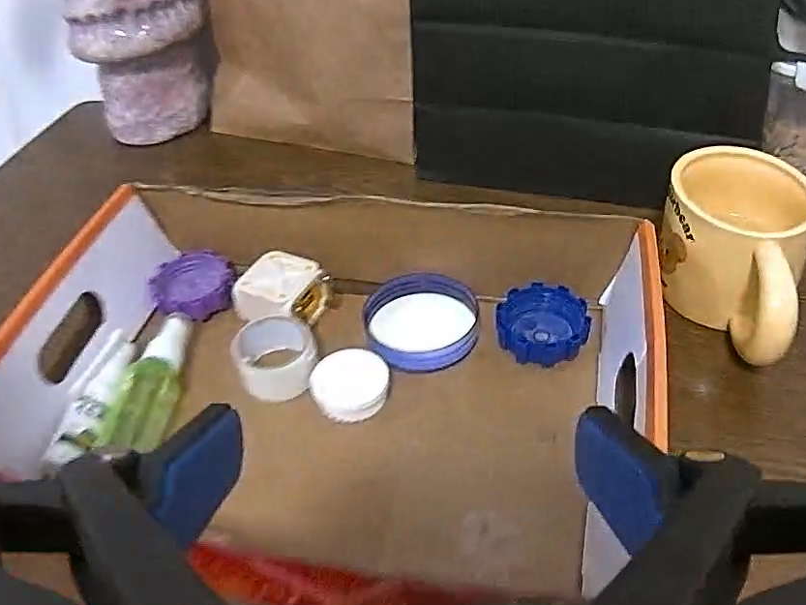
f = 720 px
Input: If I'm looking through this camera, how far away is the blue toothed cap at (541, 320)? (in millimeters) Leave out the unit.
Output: 398
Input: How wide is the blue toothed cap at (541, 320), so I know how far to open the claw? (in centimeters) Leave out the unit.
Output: 5.3
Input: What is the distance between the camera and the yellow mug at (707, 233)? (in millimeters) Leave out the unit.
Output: 372
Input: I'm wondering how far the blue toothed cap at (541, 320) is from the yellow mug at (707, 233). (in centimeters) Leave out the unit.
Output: 10.5
